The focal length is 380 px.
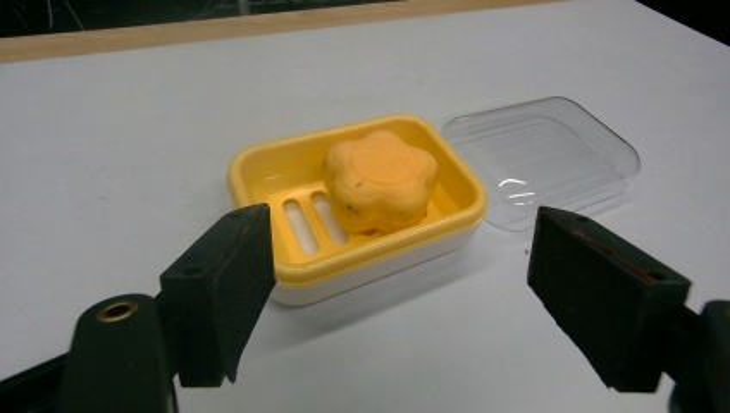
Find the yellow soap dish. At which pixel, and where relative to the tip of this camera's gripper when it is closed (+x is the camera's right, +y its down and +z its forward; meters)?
(259,169), offset (-0.071, -0.029, 0.102)

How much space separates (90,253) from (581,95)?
0.407m

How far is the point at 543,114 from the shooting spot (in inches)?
12.84

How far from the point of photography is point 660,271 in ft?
0.215

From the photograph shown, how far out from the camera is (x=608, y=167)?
288 mm

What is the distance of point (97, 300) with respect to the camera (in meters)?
0.185

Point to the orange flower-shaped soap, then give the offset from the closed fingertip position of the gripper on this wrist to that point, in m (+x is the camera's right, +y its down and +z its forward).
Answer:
[381,179], offset (-0.001, -0.021, 0.078)

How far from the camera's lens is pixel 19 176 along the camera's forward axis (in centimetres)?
23.0

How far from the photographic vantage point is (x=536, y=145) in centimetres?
29.7

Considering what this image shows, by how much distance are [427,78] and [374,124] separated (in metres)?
0.140

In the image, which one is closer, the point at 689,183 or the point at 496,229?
the point at 496,229

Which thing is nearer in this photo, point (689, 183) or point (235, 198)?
point (235, 198)

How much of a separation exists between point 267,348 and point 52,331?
3.95 inches

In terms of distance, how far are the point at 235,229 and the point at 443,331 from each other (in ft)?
0.463

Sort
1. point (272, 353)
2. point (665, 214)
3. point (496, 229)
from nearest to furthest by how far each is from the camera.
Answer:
1. point (272, 353)
2. point (496, 229)
3. point (665, 214)

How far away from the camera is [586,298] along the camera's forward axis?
76mm

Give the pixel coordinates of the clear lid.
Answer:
(551, 155)

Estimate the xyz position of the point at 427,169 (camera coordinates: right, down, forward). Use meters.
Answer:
(0.034, -0.020, 0.204)

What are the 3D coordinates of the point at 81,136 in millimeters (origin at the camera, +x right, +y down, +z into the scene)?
(-197, -49, 257)

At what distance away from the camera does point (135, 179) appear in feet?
0.775
